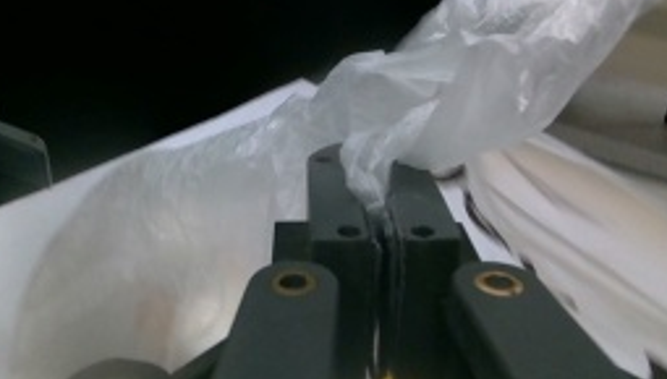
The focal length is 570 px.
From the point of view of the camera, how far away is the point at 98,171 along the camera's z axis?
57.6 cm

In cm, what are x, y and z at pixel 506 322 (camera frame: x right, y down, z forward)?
(1.9, 1.5, 6.5)

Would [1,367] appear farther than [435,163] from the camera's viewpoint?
Yes

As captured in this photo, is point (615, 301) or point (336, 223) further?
point (615, 301)

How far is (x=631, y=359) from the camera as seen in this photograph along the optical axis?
35.2cm

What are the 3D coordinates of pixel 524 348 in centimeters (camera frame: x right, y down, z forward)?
(2.0, 1.6, 6.1)

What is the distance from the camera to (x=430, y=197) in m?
0.093

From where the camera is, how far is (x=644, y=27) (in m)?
1.417

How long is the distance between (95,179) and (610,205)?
1.548ft

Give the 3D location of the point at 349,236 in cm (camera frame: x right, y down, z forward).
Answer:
(0.2, 0.7, 8.6)

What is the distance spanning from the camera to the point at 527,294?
7.0cm

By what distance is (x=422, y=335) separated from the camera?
8.3 cm

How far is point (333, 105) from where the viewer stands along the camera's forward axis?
142 millimetres

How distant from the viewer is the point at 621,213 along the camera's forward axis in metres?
0.455

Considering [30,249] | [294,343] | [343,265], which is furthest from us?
[30,249]

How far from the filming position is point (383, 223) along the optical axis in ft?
0.295

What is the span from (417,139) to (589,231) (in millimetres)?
376

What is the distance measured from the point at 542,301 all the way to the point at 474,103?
52mm

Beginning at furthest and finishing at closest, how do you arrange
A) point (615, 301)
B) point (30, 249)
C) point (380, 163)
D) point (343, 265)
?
point (30, 249)
point (615, 301)
point (380, 163)
point (343, 265)

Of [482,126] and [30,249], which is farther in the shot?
[30,249]

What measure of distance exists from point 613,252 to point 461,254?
38.0 centimetres

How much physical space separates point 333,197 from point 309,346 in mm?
37
